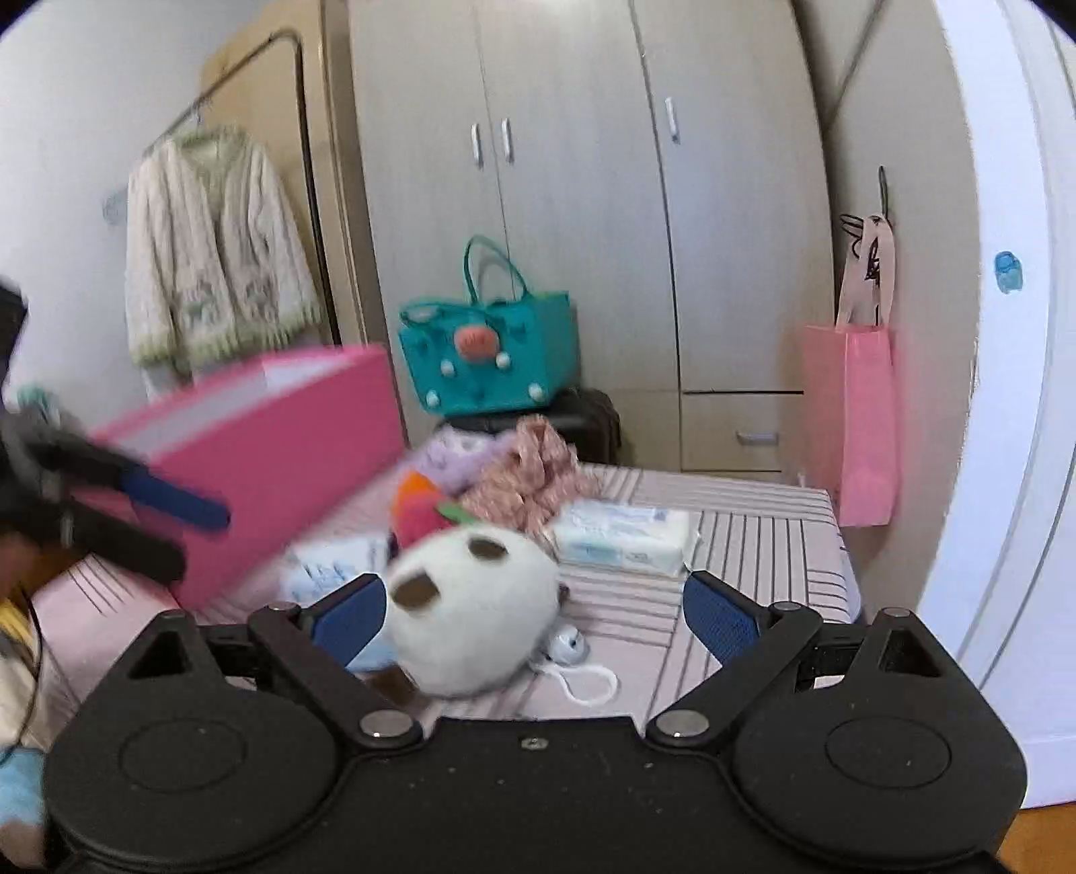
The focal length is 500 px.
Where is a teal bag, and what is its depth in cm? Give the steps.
Pixel: (487, 359)
Edges: (398, 332), (572, 315)
Size in pixels = sqrt((572 - 398)**2 + (332 - 315)**2) = 175 px
Actual size ~ 35.5 cm
Depth = focal length * actual size / size in pixels = 500 * 35.5 / 175 = 101.4 cm
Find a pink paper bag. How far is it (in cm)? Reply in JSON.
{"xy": [851, 423], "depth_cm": 53.5}
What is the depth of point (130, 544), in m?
0.111
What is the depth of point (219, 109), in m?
0.971
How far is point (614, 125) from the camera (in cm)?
84.0
